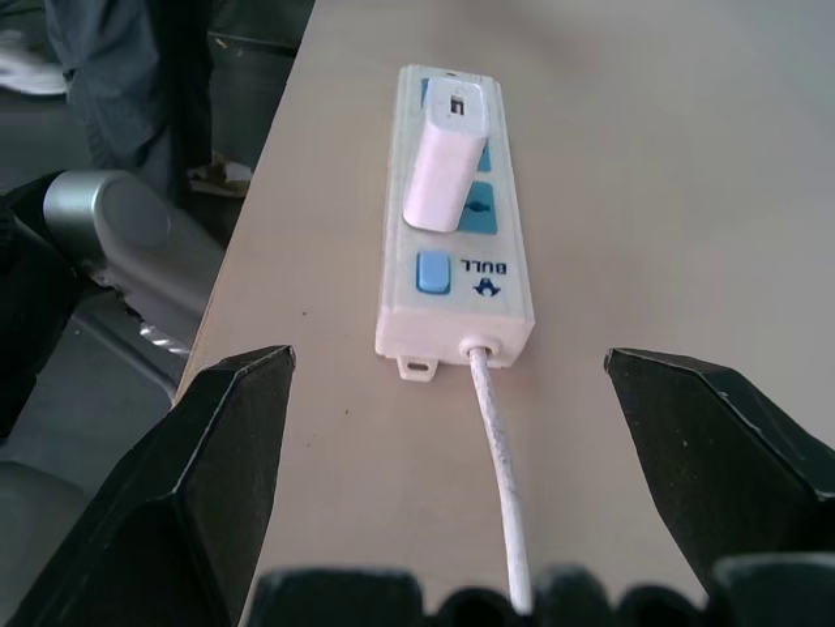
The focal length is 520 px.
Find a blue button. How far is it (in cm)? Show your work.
Location: (432, 274)
Endpoints: (415, 273), (449, 273)
Size in the image = 449 - 415 = 34 px
Actual size: about 1.2 cm
Distance from the camera = focal length * actual size / size in the image = 520 * 1.2 / 34 = 18.4 cm
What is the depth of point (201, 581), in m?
0.062
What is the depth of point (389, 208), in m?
0.209
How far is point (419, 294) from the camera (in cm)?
18.1
